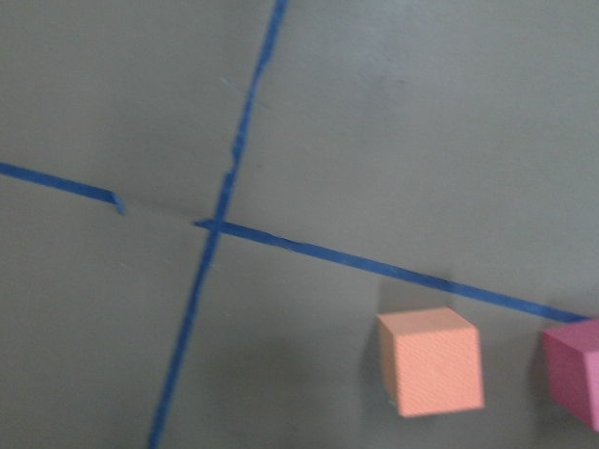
**Question:** From where this photo was taken, how far away is point <251, 206>?
(A) 0.563m
(B) 0.371m
**Answer:** (B) 0.371m

**Question:** Estimate the camera's range to point <14, 383>.
(A) 0.180m
(B) 0.375m
(C) 0.260m
(D) 0.542m
**Answer:** (B) 0.375m

**Question:** Depth to point <365, 201>, please.
(A) 0.194m
(B) 0.372m
**Answer:** (B) 0.372m

